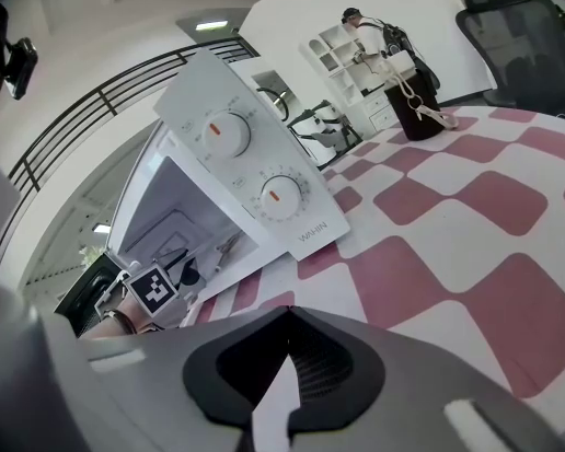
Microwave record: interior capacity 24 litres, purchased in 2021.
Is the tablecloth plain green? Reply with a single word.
No
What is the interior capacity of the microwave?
24 litres
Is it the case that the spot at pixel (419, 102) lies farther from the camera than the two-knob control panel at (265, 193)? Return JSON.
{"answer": true}
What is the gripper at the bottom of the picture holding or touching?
It doesn't appear to be holding or touching anything.
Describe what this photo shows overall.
A tilted, wide-angle view from a gripper's camera shows a white microwave on a table with a red and white checkered covering. Another gripper bearing a black and white square marker is near the microwave, on the left. Behind the table are a person wearing a cap, white shelves, an office chair and a dark railing higher up.
